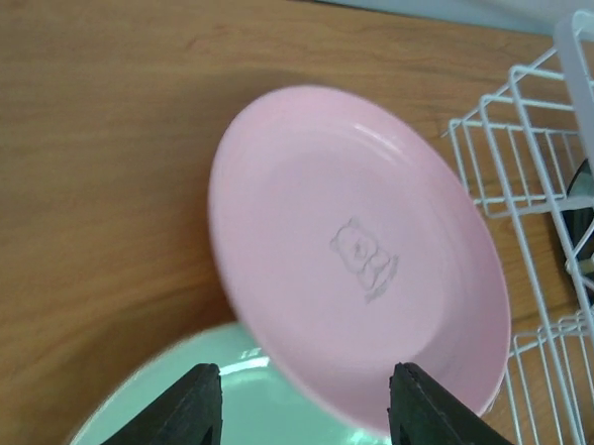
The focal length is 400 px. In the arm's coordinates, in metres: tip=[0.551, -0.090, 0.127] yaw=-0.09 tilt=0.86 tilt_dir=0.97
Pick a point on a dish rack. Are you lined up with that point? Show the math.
Dish rack: at (561, 421)
Spot straight below the gripper: (191, 375)
Offset right in the image ≈ 0.297 m
Offset up in the image ≈ -0.041 m
Image right, in the arm's axes = (cos(yaw), sin(yaw)) = (cos(-0.09), sin(-0.09)) = (0.996, -0.090)
Image up, in the arm's axes = (-sin(yaw), cos(yaw)) = (0.090, 0.996)
Move = offset right × image right + offset up × image up = 0.297 × (0.996, -0.090) + (-0.041) × (0.090, 0.996) = (0.292, -0.068) m
Target = tip + move = (0.551, -0.090) + (0.292, -0.068) = (0.843, -0.158) m
Length of the move = √(0.292² + (-0.068)²) = 0.300 m
Lined up (within 0.02 m)? 0.300 ≥ 0.02, so no
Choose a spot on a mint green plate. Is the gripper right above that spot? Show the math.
Mint green plate: at (278, 439)
Spot straight below the gripper: (191, 375)
Offset right in the image ≈ 0.043 m
Offset up in the image ≈ -0.030 m
Image right, in the arm's axes = (cos(yaw), sin(yaw)) = (cos(-0.09), sin(-0.09)) = (0.996, -0.090)
Image up, in the arm's axes = (-sin(yaw), cos(yaw)) = (0.090, 0.996)
Move = offset right × image right + offset up × image up = 0.043 × (0.996, -0.090) + (-0.030) × (0.090, 0.996) = (0.040, -0.034) m
Target = tip + move = (0.551, -0.090) + (0.040, -0.034) = (0.591, -0.124) m
Length of the move = √(0.040² + (-0.034)²) = 0.052 m
Lined up (within 0.02 m)? 0.052 ≥ 0.02, so no
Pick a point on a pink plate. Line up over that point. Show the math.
Pink plate: at (359, 266)
Spot straight below the gripper: (191, 375)
Offset right in the image ≈ 0.086 m
Offset up in the image ≈ 0.058 m
Image right, in the arm's axes = (cos(yaw), sin(yaw)) = (cos(-0.09), sin(-0.09)) = (0.996, -0.090)
Image up, in the arm's axes = (-sin(yaw), cos(yaw)) = (0.090, 0.996)
Move = offset right × image right + offset up × image up = 0.086 × (0.996, -0.090) + 0.058 × (0.090, 0.996) = (0.091, 0.050) m
Target = tip + move = (0.551, -0.090) + (0.091, 0.050) = (0.642, -0.040) m
Length of the move = √(0.091² + 0.050²) = 0.104 m
Already lined up (within 0.02 m)? 0.104 ≥ 0.02, so no
